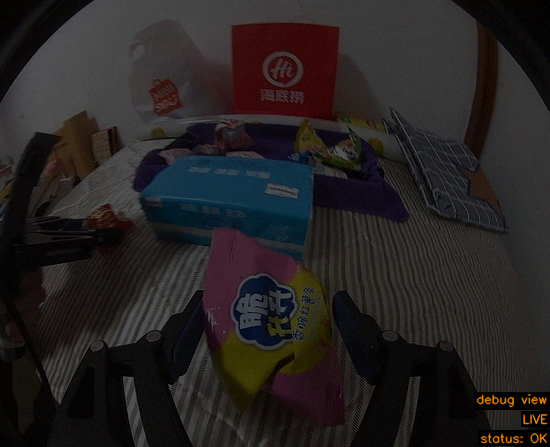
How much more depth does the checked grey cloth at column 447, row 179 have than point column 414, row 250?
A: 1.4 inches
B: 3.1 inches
B: 3.1 inches

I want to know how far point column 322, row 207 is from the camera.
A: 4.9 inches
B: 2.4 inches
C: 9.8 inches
C: 9.8 inches

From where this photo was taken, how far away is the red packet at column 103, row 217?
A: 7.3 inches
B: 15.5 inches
A: 7.3 inches

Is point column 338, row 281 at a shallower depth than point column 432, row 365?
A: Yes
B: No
B: No

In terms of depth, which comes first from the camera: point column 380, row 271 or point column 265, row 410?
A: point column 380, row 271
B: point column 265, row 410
B: point column 265, row 410

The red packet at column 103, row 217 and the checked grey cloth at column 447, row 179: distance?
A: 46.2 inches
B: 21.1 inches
B: 21.1 inches

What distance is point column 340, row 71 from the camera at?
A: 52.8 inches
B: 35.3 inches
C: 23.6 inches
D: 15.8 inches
D: 15.8 inches

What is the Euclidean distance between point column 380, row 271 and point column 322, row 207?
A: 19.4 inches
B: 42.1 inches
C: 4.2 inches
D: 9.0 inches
C: 4.2 inches

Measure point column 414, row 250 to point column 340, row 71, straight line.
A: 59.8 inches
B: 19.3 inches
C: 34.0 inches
B: 19.3 inches

